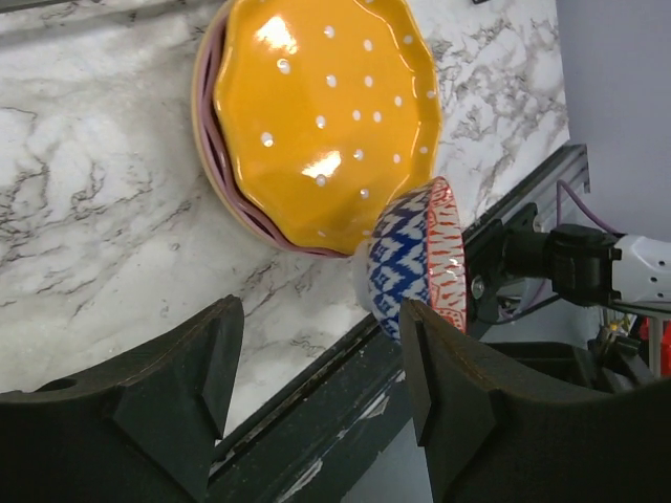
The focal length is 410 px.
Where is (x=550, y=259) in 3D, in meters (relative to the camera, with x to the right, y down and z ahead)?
(0.258, 0.003, 0.497)

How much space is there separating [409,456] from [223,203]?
36.2 centimetres

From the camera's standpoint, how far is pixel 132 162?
0.25 meters

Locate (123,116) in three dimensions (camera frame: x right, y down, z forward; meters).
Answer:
(-0.131, -0.085, 0.248)

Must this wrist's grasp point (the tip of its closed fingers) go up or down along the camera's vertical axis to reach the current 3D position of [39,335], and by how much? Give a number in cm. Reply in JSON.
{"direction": "down", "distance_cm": 2.6}

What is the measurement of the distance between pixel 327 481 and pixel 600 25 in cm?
74.5

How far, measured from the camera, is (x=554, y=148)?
0.66 m

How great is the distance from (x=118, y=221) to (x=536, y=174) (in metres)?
0.59

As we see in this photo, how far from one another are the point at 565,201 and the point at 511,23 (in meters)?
0.32

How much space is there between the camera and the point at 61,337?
23.8cm

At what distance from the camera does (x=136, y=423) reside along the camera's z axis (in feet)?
0.24

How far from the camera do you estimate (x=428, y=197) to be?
0.23 metres

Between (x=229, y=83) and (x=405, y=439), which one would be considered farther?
(x=405, y=439)

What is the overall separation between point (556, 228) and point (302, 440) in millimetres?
383

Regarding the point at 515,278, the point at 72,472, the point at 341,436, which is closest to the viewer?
the point at 72,472

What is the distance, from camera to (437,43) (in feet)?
1.44

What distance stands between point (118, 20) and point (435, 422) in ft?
0.91

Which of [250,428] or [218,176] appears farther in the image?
[250,428]

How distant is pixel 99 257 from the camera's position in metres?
0.25

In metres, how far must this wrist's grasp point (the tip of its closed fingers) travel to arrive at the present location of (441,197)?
0.12

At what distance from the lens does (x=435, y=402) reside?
0.337 ft

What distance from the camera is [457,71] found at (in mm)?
468

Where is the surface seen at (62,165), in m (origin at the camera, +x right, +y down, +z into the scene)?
(-0.157, -0.052, 0.230)

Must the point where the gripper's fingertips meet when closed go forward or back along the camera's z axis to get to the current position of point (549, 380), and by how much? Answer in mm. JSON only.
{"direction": "back", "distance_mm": 73}

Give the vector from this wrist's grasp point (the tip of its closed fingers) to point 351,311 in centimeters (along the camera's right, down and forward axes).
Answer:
(1.9, 3.4, 24.5)

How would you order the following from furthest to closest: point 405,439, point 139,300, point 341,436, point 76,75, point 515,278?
point 515,278
point 405,439
point 341,436
point 139,300
point 76,75

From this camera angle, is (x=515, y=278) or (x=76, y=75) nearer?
(x=76, y=75)
